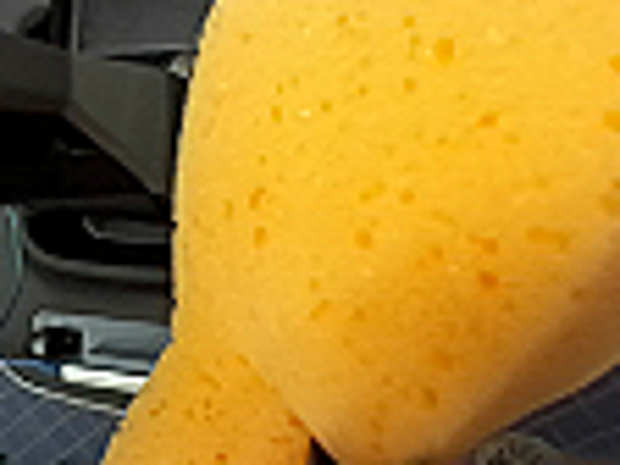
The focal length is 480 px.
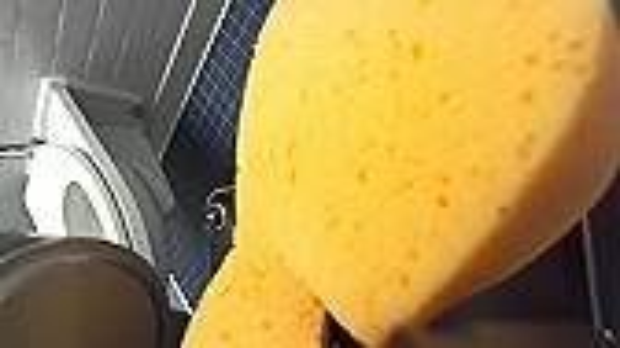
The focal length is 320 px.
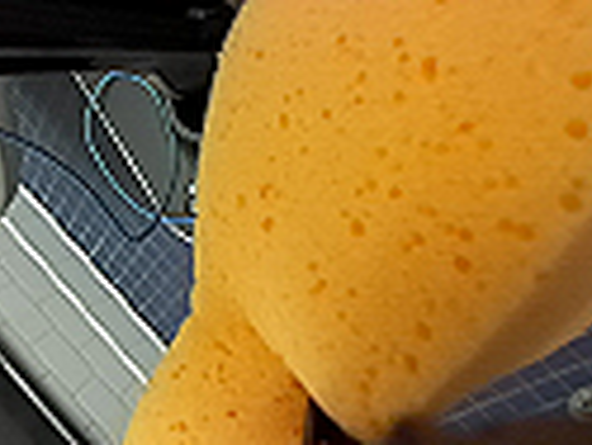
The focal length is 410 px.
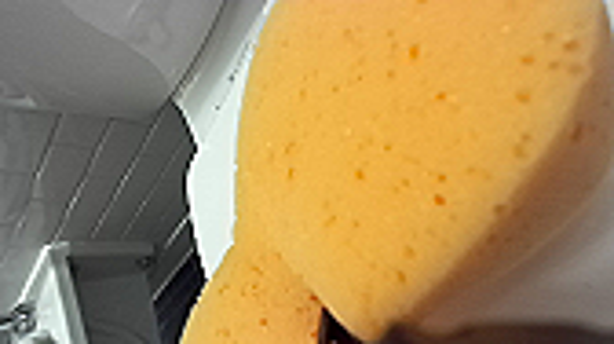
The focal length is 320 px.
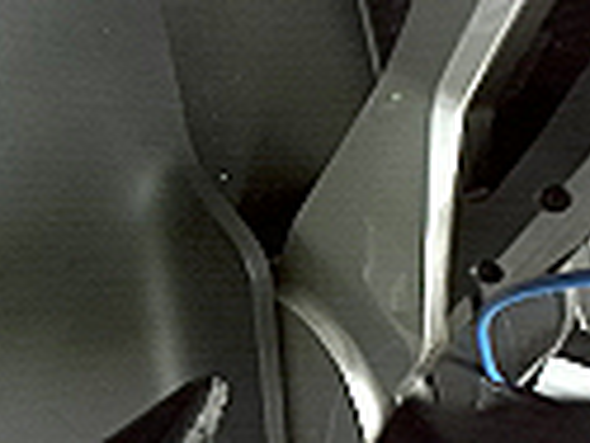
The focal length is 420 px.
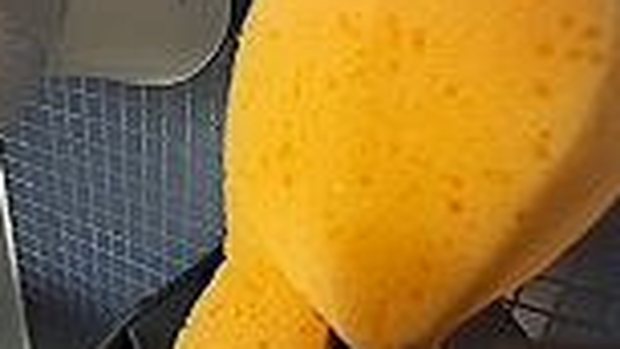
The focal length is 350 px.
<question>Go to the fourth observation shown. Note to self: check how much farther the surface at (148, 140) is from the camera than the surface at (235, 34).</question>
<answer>32.6 centimetres.</answer>
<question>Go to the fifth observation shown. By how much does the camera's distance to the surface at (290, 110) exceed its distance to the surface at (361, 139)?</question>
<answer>11.8 centimetres.</answer>
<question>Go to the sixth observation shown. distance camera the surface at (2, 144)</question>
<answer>86.2 centimetres.</answer>
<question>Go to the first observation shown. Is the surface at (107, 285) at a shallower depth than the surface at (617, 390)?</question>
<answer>Yep.</answer>
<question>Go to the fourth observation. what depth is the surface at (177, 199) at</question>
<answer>89.6 centimetres.</answer>
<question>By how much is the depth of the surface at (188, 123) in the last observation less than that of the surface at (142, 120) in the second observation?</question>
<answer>47.4 centimetres.</answer>
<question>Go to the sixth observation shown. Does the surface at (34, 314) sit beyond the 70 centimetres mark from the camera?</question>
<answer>Yep.</answer>
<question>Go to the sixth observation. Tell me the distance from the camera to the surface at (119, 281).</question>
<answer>84.2 centimetres.</answer>
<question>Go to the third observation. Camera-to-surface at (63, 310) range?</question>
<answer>98.2 centimetres.</answer>
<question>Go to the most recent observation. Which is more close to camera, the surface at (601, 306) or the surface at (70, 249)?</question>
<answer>The surface at (601, 306).</answer>
